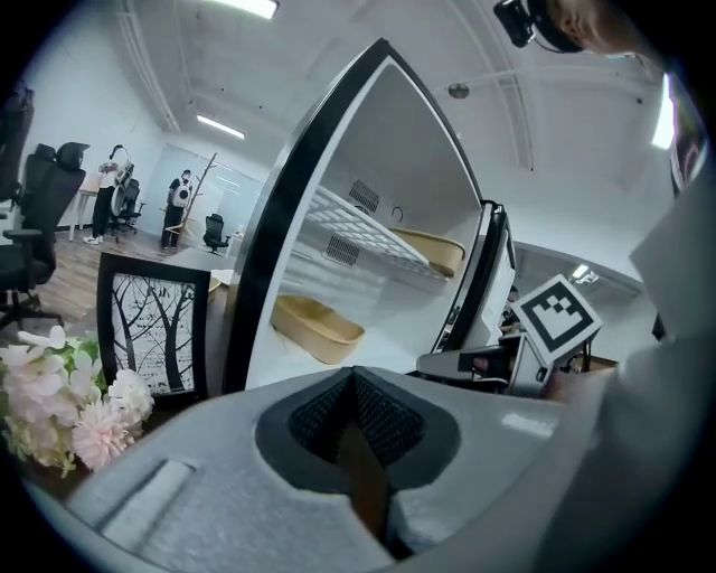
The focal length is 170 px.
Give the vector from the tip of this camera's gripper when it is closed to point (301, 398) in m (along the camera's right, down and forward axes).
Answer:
(-0.033, 0.000, -0.042)

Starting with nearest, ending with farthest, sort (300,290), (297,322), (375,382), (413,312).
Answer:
(375,382)
(297,322)
(300,290)
(413,312)

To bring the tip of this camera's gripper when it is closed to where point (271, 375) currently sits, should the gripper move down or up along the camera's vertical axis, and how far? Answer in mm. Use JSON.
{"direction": "down", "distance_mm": 54}

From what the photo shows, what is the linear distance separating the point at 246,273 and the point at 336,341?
16.6 centimetres

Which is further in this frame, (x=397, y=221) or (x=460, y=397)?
(x=397, y=221)

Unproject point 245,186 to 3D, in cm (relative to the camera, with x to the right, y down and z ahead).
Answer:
(-261.0, -235.3, 331.7)

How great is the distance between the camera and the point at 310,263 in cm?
36.2

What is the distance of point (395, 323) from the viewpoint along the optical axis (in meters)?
0.458

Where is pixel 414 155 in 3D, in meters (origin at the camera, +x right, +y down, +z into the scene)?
(0.114, -0.245, 0.264)

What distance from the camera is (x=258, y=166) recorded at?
10.891 ft

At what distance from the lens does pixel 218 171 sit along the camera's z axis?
283.6 centimetres

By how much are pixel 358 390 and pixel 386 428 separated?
0.031 m

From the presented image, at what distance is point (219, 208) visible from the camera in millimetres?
3121

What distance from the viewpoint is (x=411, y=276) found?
17.86 inches

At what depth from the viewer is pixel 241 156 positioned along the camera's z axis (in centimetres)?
299.8

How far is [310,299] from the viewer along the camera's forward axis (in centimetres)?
37.3

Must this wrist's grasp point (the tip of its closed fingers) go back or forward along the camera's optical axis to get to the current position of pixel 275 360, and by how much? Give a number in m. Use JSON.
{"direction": "forward", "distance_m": 0.091}

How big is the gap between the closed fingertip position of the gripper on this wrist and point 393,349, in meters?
0.325

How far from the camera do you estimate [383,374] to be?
0.095m

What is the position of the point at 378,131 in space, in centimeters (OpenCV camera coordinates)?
(4.2, -26.3, 23.1)

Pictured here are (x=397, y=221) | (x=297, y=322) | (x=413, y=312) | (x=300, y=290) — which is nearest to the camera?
(x=297, y=322)

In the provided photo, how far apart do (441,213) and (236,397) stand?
1.718 ft

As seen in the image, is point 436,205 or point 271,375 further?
point 436,205

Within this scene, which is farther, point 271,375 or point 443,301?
point 443,301

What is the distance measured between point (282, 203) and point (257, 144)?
5.012 metres

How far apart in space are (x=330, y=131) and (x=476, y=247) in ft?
1.293

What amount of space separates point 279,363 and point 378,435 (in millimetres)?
172
